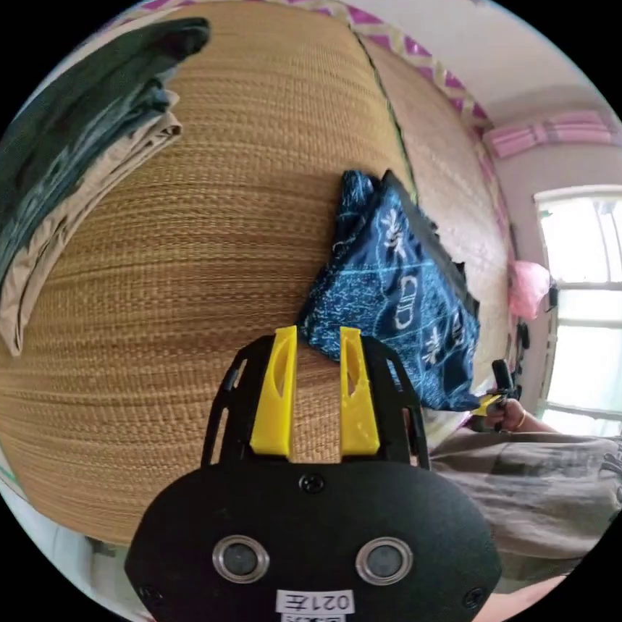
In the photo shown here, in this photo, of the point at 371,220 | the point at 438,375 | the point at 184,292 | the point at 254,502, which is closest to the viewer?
the point at 254,502

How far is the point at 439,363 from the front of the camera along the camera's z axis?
13.45 inches

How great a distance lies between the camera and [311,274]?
237mm

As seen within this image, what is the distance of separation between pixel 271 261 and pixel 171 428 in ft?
0.683

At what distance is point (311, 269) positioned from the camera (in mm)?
237

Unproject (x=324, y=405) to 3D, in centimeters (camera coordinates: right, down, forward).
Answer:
(1.7, 12.0, 24.0)

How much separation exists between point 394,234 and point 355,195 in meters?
0.074

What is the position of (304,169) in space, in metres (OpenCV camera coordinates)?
(-0.010, -0.186, 0.233)

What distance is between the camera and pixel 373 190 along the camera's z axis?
255 millimetres

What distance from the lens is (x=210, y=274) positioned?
0.187m

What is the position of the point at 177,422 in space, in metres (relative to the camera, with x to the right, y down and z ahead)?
(-0.140, 0.111, 0.163)

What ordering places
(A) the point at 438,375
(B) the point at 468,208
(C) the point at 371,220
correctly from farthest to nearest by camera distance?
(B) the point at 468,208 → (A) the point at 438,375 → (C) the point at 371,220

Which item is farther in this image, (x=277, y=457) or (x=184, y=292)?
(x=184, y=292)

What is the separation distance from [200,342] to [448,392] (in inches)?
18.06

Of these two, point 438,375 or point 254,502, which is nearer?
point 254,502

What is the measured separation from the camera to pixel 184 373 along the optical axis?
0.172 meters

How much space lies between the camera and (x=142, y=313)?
156 millimetres

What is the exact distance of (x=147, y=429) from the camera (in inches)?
5.78

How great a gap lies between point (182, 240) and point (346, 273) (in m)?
0.175

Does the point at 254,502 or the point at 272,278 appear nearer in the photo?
the point at 254,502

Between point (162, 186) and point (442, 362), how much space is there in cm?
51.5

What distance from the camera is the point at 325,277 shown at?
226 mm

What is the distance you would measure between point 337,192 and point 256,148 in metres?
0.121
